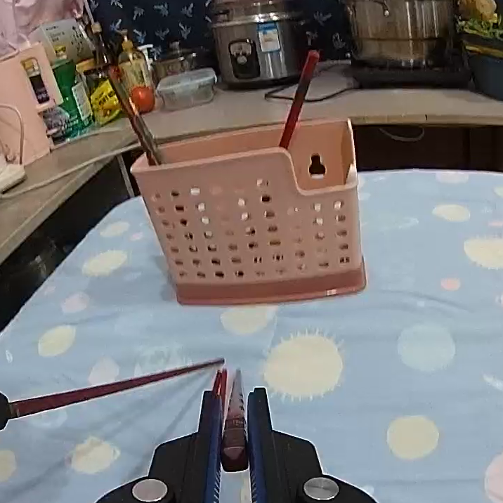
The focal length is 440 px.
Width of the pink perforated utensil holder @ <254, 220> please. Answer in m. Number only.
0.179

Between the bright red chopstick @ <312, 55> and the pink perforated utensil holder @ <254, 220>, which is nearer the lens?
bright red chopstick

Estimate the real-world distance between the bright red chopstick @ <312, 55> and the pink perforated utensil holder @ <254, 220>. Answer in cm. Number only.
14.3

